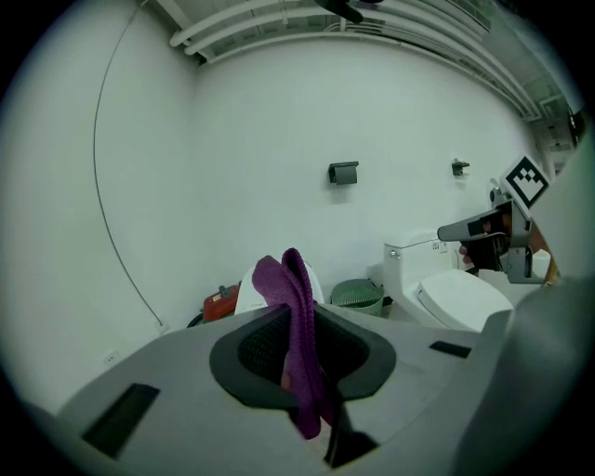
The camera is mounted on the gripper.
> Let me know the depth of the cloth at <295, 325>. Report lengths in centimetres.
I'd say 9.6 centimetres.
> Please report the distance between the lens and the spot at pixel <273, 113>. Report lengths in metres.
0.835 metres or so.
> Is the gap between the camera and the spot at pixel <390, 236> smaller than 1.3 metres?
Yes.
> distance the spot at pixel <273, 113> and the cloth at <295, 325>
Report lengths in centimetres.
Around 123.2 centimetres, point to point.
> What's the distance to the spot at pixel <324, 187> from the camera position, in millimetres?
I'd estimate 907 millimetres.
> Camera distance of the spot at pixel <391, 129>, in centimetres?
Maybe 78.4 centimetres.
